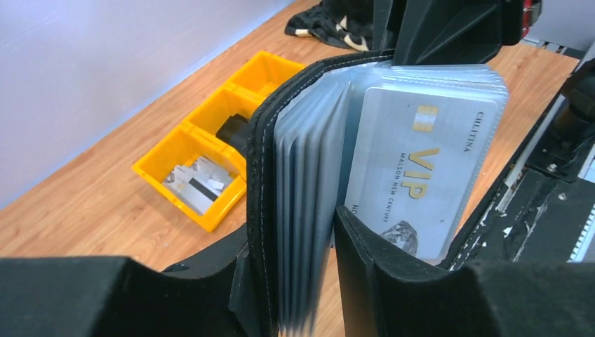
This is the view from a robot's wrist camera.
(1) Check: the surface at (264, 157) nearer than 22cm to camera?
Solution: Yes
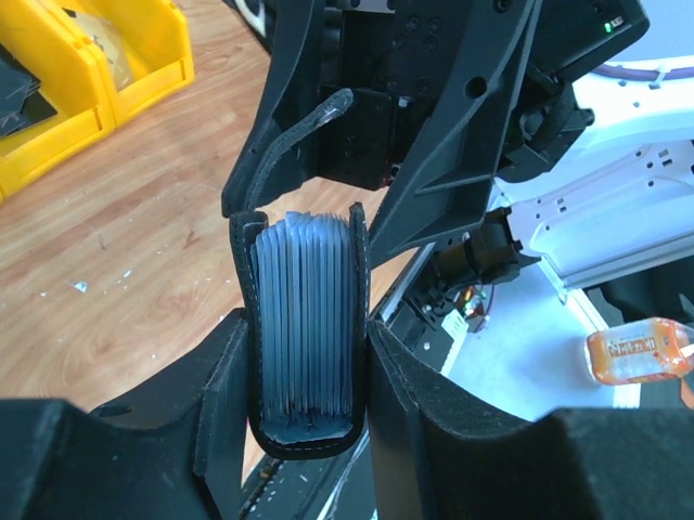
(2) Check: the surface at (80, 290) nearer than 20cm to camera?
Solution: No
